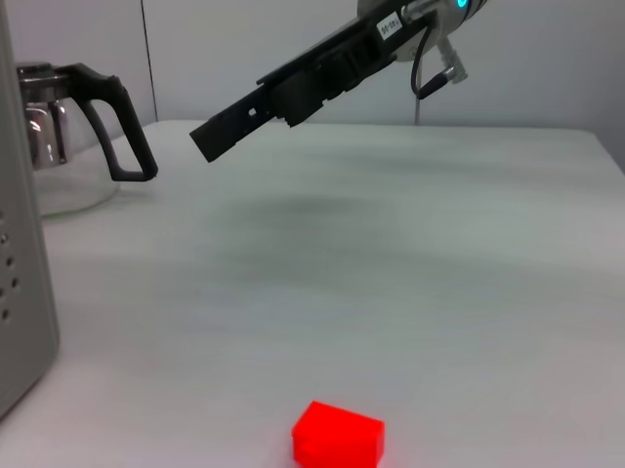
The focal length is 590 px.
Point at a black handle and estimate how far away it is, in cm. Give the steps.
Location: (90, 87)
Edge pixels: (83, 64), (143, 180)
Size in the image = sqrt((143 - 83)^2 + (180 - 64)^2) = 131 px
True size ≈ 10.7 cm
Distance from the camera = focal length * true size / size in the image = 590 * 10.7 / 131 = 48.2 cm
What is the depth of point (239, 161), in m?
0.67
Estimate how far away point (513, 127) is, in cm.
77.9
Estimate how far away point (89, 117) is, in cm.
51.3
